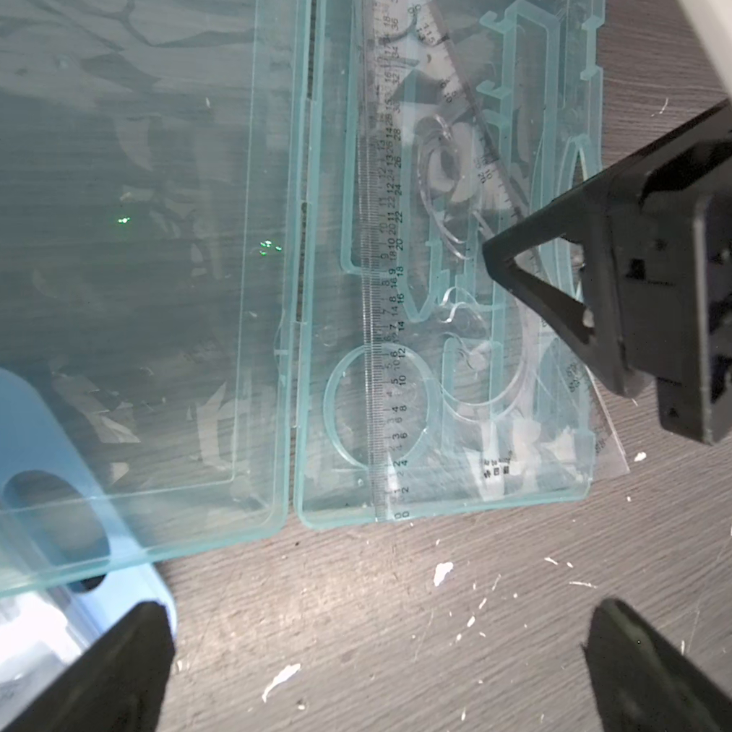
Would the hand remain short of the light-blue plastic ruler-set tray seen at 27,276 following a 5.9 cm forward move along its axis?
yes

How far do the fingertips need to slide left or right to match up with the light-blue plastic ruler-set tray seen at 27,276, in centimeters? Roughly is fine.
left 10 cm

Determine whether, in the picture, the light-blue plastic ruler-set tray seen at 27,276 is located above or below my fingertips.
above

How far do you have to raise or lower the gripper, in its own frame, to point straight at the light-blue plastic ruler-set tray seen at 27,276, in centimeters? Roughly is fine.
up 4 cm

